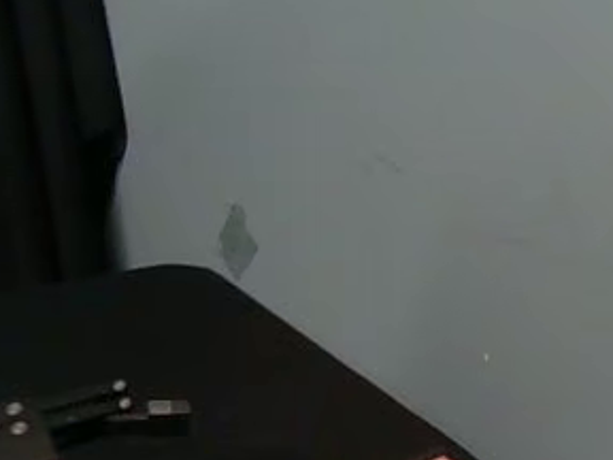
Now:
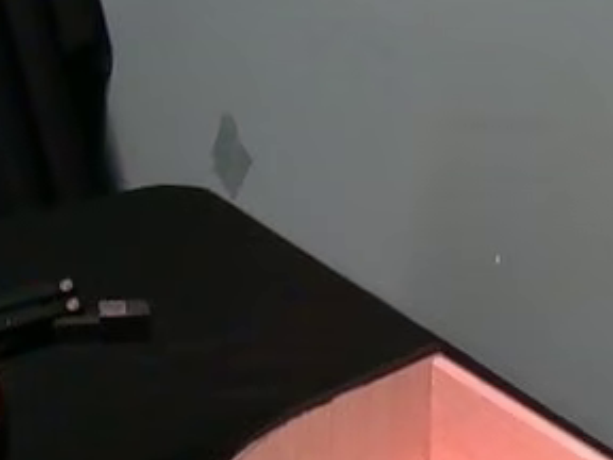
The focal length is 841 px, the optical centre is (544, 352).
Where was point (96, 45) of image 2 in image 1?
[114, 131]
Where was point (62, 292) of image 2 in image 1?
[116, 392]
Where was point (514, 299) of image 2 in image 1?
[501, 392]
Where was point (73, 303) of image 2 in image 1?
[125, 402]
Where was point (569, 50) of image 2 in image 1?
[560, 181]
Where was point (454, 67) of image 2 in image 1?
[456, 185]
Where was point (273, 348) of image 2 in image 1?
[275, 429]
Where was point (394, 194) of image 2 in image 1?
[394, 291]
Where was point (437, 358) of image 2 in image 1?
out of view
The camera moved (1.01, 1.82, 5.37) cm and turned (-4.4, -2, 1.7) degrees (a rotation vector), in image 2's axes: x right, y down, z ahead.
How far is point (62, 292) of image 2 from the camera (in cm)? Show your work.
In image 1: (116, 392)
Lens distortion: small
Corrected for the turn = (116, 392) rotated by (4.4, 2, -1.7) degrees = (153, 339)
Disparity in x = 153 - 62 = 91 px
Pixels from centre = 153 - 544 = -391 px
Depth = (focal length × move right - pixels from centre × move ahead) / disparity = (841 × 1.01 - (-391) × 5.37) / 91 = (849.41 - (-2099.67)) / 91 = 2949.08 / 91 = 32.4 cm
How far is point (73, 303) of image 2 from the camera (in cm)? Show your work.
In image 1: (125, 402)
Lens distortion: small
Corrected for the turn = (125, 402) rotated by (4.4, 2, -1.7) degrees = (163, 349)
Disparity in x = 163 - 73 = 90 px
Pixels from centre = 163 - 544 = -381 px
Depth = (focal length × move right - pixels from centre × move ahead) / disparity = (841 × 1.01 - (-381) × 5.37) / 90 = (849.41 - (-2045.97)) / 90 = 2895.38 / 90 = 32.2 cm
